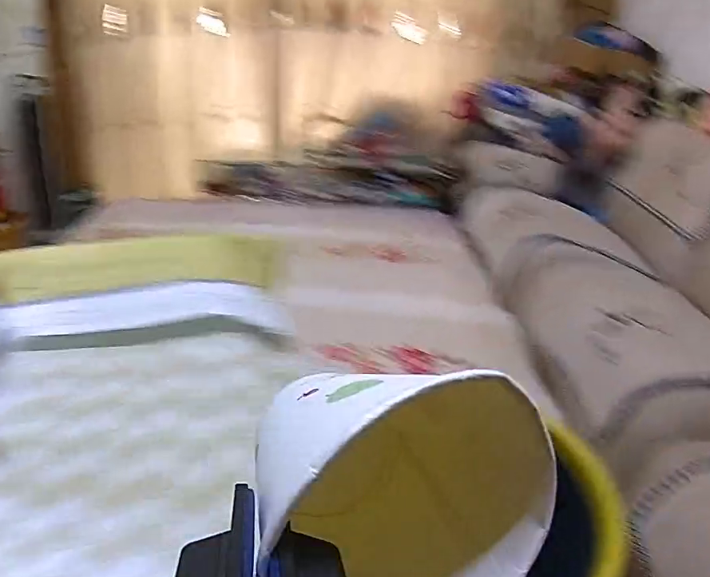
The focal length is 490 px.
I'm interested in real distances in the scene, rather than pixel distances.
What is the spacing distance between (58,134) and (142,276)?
2.445 meters

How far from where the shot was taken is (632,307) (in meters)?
1.044

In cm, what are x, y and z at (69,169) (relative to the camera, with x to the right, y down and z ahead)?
(-156.3, -74.4, 240.3)

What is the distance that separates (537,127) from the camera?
202.1 centimetres

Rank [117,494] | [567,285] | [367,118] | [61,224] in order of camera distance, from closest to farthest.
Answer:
1. [117,494]
2. [567,285]
3. [61,224]
4. [367,118]

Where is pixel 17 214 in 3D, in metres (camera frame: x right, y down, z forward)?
(-1.675, -0.456, 2.065)

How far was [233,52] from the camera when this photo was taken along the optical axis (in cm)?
248.9

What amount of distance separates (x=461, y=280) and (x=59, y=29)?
2.492 meters

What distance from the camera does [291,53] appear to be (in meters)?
2.523

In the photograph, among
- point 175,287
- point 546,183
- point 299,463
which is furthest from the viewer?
point 546,183

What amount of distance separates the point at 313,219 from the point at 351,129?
79.9 cm

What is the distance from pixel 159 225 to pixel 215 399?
197.1 centimetres

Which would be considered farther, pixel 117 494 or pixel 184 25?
pixel 184 25

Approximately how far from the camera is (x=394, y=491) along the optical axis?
14.5 centimetres

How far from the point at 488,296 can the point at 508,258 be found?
0.182m

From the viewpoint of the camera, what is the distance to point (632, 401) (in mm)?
816

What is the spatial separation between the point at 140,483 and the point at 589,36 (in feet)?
8.706

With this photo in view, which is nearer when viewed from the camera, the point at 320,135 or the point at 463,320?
the point at 463,320

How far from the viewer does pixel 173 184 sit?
2.714 metres

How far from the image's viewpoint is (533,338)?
4.137 feet

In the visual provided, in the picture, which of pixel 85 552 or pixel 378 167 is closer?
pixel 85 552

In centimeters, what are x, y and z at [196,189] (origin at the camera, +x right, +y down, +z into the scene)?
(-82.1, -55.4, 251.2)

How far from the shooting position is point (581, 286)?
1165mm
